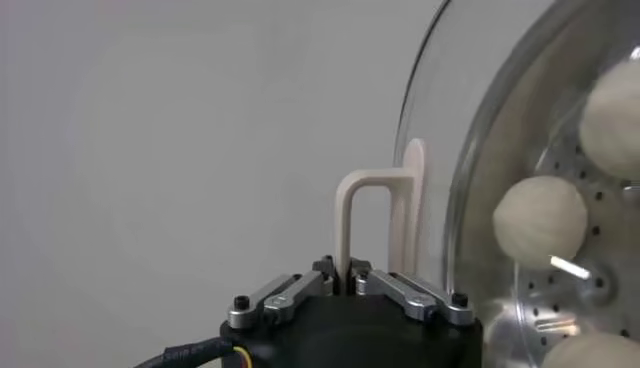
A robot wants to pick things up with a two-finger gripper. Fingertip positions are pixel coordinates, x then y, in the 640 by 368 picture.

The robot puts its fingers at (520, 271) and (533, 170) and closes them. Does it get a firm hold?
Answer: Yes

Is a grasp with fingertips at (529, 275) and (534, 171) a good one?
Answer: Yes

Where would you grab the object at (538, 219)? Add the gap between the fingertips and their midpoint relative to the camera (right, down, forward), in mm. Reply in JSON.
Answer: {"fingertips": [[531, 172], [547, 275]], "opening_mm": 89, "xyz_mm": [182, 26, 271]}

